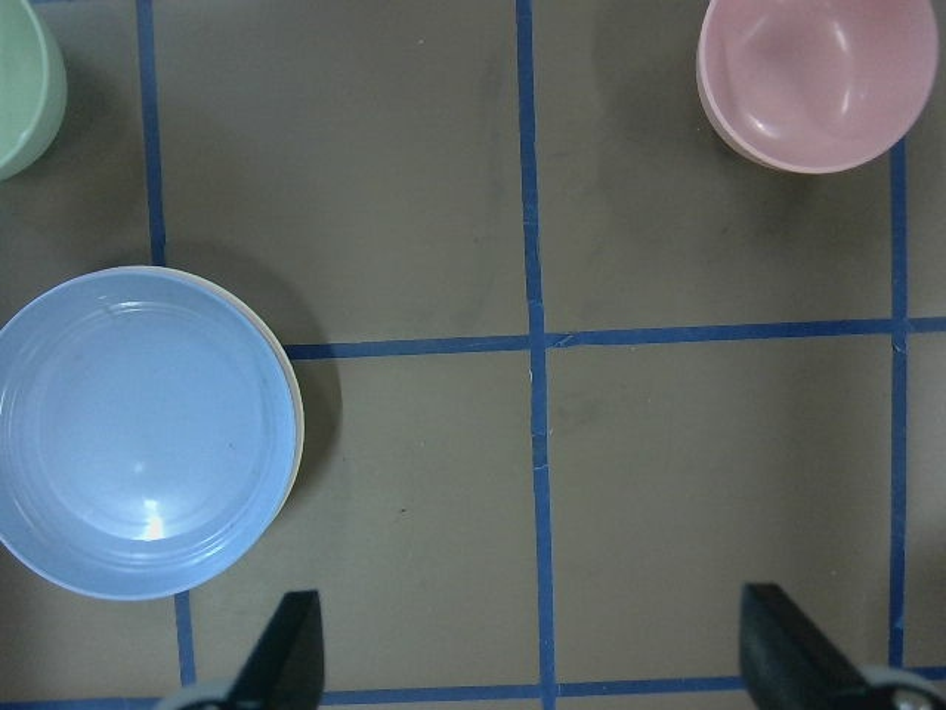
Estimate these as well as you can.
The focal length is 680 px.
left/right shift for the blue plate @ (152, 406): 22.7 centimeters left
